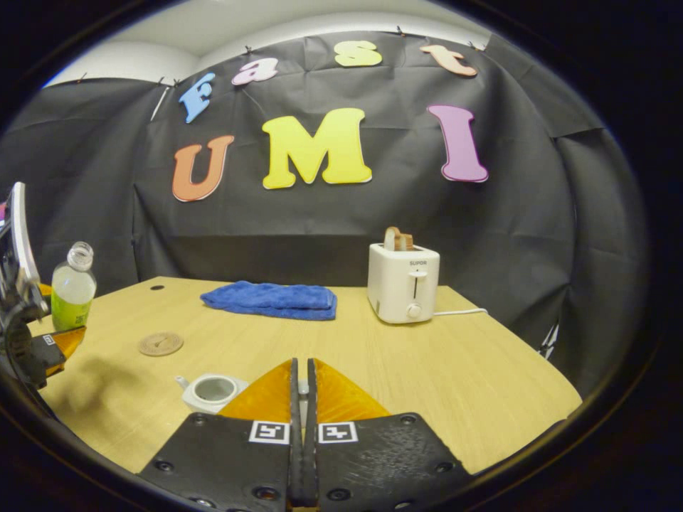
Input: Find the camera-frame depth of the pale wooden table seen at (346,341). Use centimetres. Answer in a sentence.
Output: From the viewpoint of this photo, the pale wooden table seen at (346,341) is 39 centimetres away.
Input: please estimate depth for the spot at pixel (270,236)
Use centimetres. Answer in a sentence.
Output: Looking through the camera, the spot at pixel (270,236) is about 70 centimetres away.
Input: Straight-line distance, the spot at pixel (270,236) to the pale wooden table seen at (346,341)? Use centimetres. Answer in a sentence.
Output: The pale wooden table seen at (346,341) lies at a distance from the spot at pixel (270,236) of about 46 centimetres.
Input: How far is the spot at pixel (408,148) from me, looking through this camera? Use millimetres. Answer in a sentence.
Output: The z-distance from the camera to the spot at pixel (408,148) is 582 millimetres.
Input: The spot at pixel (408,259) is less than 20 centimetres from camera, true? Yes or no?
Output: No.
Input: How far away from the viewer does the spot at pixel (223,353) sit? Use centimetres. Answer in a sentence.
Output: Looking through the camera, the spot at pixel (223,353) is about 31 centimetres away.
